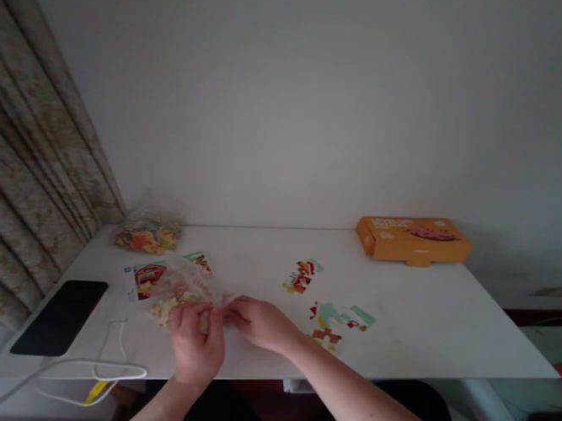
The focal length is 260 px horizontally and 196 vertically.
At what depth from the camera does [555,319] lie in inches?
48.01

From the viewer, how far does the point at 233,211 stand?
658 millimetres

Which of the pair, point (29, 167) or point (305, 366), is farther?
point (29, 167)

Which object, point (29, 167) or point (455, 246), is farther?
point (455, 246)

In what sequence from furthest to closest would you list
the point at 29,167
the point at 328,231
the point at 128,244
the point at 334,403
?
the point at 328,231, the point at 128,244, the point at 29,167, the point at 334,403

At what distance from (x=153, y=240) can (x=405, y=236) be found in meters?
0.584

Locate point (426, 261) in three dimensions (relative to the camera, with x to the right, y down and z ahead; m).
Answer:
(0.339, 0.163, 0.628)

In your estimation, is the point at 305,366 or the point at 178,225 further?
the point at 178,225

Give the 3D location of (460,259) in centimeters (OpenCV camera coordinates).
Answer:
(42.4, 15.9, 64.4)

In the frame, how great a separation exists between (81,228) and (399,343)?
0.708 metres

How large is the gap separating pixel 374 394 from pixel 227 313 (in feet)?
0.774

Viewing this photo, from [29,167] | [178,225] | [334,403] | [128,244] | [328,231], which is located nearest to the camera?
[334,403]

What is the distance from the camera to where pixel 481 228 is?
2.856 feet

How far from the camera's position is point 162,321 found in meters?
0.392

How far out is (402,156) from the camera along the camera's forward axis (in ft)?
2.460

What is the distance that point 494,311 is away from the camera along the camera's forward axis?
0.520 metres

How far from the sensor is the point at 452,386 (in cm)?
64.5

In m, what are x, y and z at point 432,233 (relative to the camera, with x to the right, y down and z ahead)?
(0.362, 0.080, 0.662)

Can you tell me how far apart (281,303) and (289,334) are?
0.148 m

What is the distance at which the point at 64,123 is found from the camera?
1.479ft

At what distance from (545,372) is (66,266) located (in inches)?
36.17

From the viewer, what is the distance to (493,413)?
0.561m

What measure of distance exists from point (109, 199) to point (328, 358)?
0.622 metres
